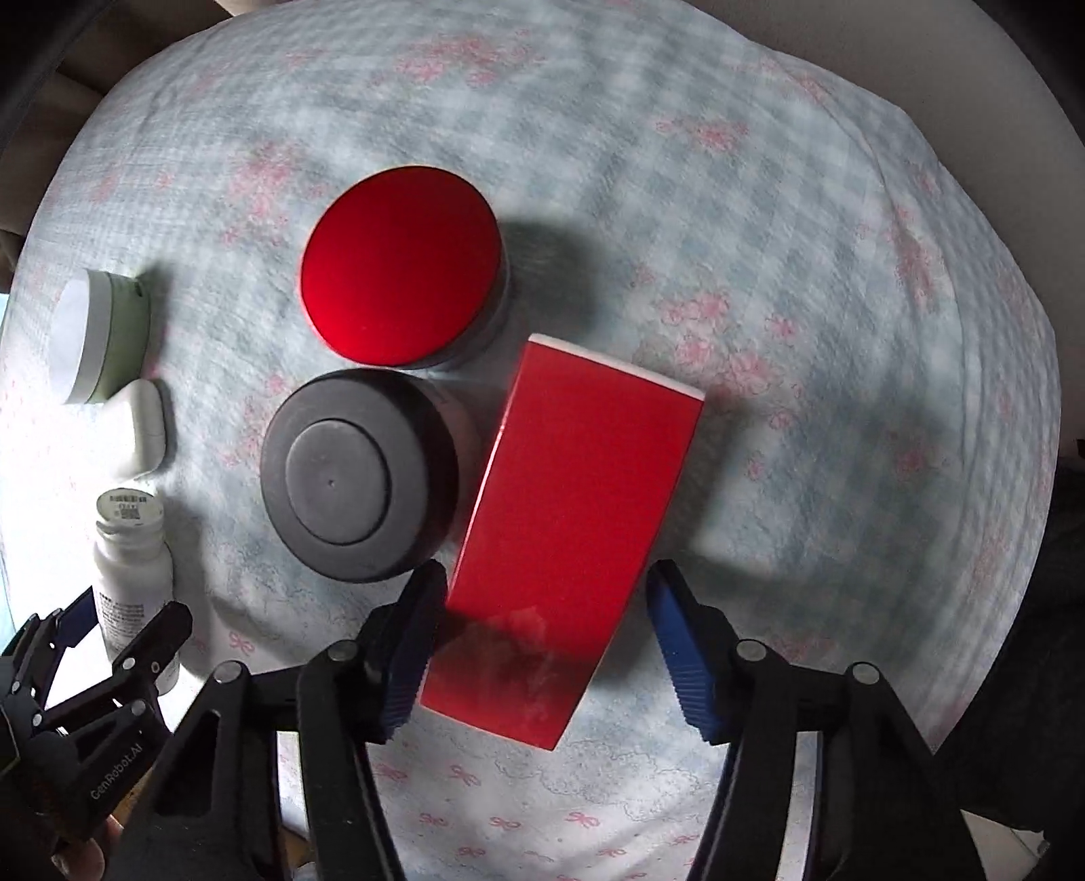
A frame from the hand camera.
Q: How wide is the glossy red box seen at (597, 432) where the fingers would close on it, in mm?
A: ~43 mm
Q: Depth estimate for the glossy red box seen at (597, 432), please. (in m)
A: ~0.094 m
